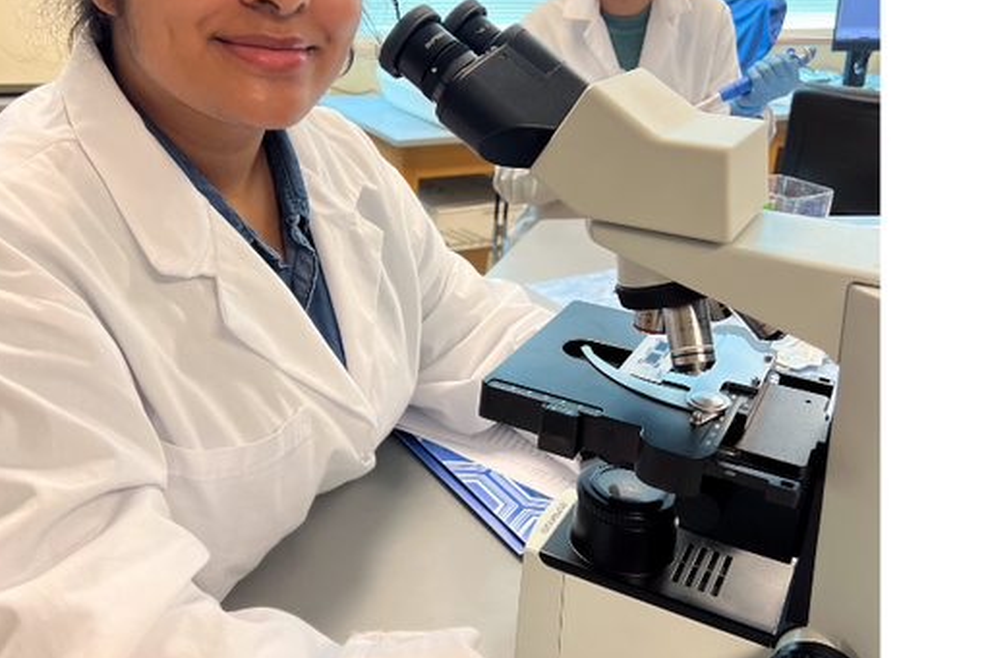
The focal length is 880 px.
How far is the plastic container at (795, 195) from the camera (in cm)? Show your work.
Edge pixels: (768, 191), (832, 201)
Physical span ≈ 8.8 cm
Apparent span = √((832 − 768)² + (201 − 191)²) = 65 px
Depth = focal length × physical span ÷ apparent span = 880 × 8.8 ÷ 65 = 119.1 cm
